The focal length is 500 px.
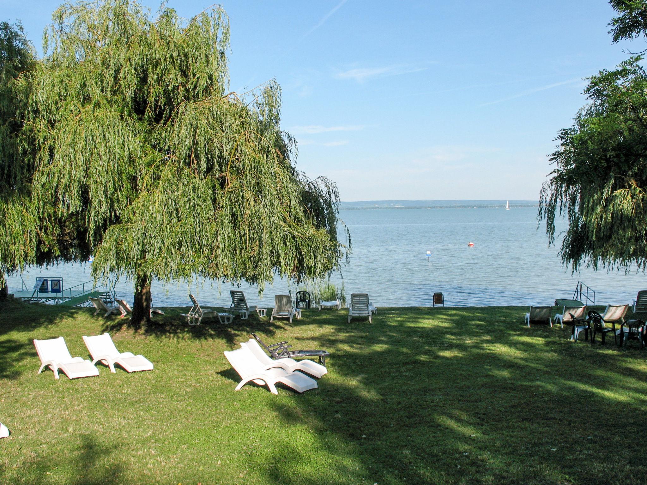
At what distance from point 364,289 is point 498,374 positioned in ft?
78.2

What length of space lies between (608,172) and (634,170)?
1.72 m

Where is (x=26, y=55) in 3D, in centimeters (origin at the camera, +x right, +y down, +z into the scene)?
(-770, -485, 1305)

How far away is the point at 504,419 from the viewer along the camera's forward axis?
7.68m

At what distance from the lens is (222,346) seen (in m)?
13.2

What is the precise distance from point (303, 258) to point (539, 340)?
692 centimetres

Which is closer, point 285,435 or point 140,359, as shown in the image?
point 285,435

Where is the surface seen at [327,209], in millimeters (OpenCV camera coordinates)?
(127, -976, 15016)

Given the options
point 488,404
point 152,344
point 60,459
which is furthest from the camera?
point 152,344

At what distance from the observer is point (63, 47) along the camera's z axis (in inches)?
477

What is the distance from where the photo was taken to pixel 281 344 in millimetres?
11062

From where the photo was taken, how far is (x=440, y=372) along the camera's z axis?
10.6m

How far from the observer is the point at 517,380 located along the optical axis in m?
9.90

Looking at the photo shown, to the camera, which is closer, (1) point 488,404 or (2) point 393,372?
(1) point 488,404

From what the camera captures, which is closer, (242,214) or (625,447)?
(625,447)

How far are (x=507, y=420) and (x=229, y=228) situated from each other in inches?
250

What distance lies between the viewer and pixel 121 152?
10.8 m

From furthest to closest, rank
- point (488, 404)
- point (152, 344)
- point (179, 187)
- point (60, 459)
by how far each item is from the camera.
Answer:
point (152, 344) > point (179, 187) > point (488, 404) > point (60, 459)

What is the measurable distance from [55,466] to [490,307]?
16.9 metres

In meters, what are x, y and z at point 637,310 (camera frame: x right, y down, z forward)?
(10.89, 2.36, 17.42)

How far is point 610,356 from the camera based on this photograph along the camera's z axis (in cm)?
1171

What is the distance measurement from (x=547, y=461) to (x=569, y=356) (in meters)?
6.50

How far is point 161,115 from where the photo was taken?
12648mm
